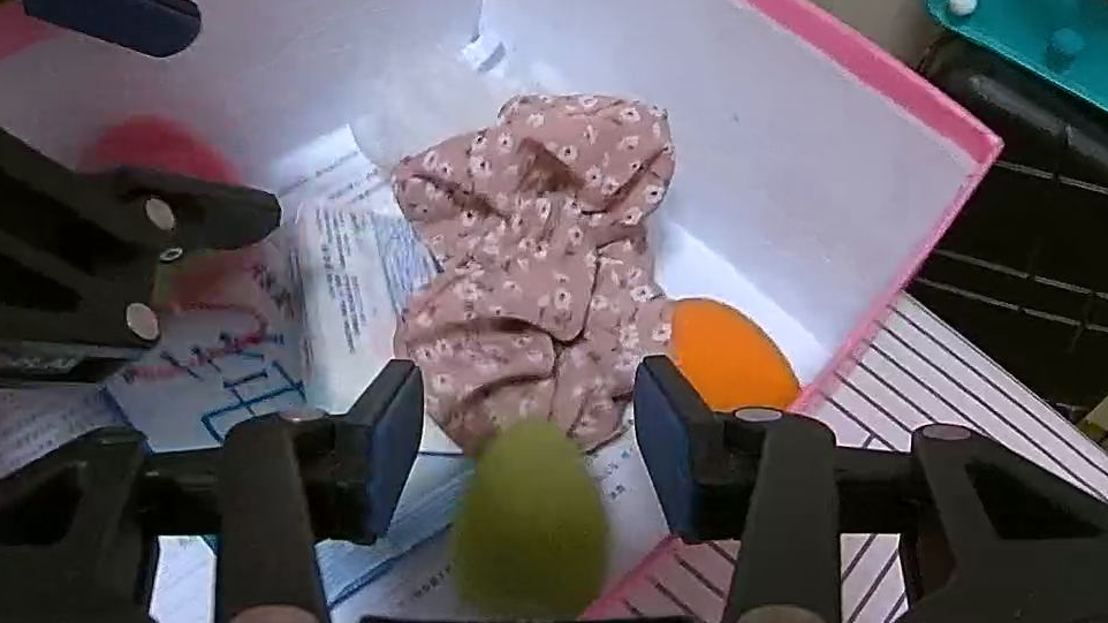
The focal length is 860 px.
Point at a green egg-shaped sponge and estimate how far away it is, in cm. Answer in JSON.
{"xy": [530, 525], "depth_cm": 20.3}
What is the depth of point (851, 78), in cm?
23.4
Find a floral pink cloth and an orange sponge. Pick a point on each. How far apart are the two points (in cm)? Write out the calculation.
Floral pink cloth: at (539, 220), depth ~ 23.4 cm
Orange sponge: at (729, 341), depth ~ 24.2 cm
Offset across the image ~ 6.6 cm
Depth offset = 24.2 - 23.4 = 0.8 cm
Total distance = sqrt(offset across the image**2 + depth offset**2) = sqrt(6.6**2 + 0.8**2) = 6.6 cm
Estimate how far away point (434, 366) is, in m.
0.21
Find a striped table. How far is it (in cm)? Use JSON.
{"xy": [941, 380], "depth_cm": 28.5}
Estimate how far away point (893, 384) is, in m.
0.28
